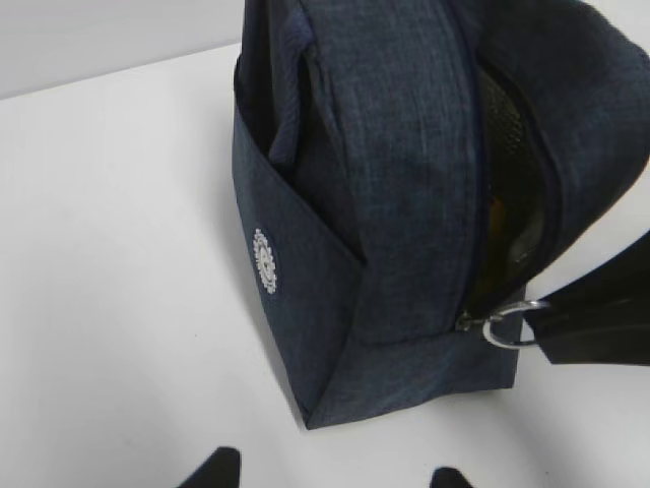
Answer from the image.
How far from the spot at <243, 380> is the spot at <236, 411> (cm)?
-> 1.7 cm
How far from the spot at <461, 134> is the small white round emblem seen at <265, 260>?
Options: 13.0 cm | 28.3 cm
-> 13.0 cm
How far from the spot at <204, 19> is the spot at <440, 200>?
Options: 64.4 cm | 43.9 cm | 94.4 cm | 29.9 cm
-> 43.9 cm
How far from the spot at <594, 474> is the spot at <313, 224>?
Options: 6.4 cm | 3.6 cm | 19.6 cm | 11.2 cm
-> 19.6 cm
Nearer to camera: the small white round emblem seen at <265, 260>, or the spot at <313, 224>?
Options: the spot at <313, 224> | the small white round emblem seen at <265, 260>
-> the spot at <313, 224>
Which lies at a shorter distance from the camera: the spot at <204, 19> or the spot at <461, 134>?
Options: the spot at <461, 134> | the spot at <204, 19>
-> the spot at <461, 134>
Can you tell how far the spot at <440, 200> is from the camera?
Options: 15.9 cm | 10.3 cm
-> 15.9 cm
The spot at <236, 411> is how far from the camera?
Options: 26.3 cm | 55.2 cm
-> 26.3 cm
